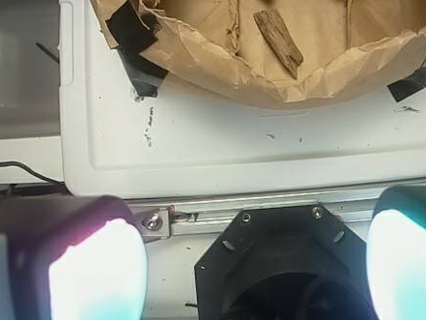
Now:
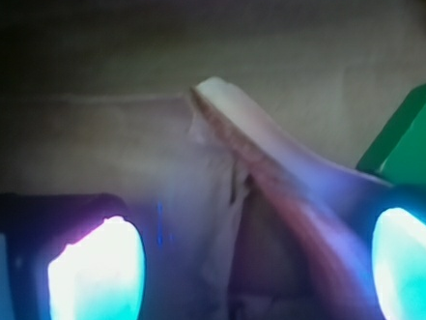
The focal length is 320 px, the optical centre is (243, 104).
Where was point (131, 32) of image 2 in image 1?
out of view
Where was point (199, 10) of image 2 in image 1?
out of view
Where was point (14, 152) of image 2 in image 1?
out of view
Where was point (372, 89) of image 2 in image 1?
out of view
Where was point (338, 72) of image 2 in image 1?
out of view
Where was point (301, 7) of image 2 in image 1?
out of view
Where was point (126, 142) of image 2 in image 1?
out of view
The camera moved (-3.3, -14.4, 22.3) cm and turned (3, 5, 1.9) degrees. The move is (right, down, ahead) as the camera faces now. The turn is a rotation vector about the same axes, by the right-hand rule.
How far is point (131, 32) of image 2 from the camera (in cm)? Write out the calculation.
In image 1: out of view, so can't triangulate
Depth by eye ≈ 7.9 cm
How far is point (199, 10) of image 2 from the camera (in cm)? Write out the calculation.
In image 1: out of view, so can't triangulate
Depth by eye ≈ 8.0 cm
